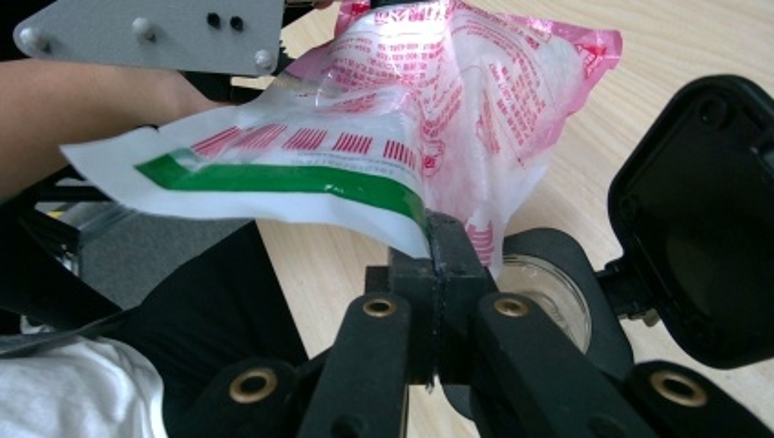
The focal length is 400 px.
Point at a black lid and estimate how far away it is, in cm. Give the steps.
Position in the image: (692, 188)
Edge pixels: (690, 84), (690, 353)
Apparent size = 353 - 84 = 269 px
True size ≈ 8.7 cm
Depth = focal length · true size / apparent size = 400 · 8.7 / 269 = 12.9 cm
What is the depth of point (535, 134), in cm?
16.1
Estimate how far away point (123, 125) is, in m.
0.24
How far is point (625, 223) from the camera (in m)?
0.16
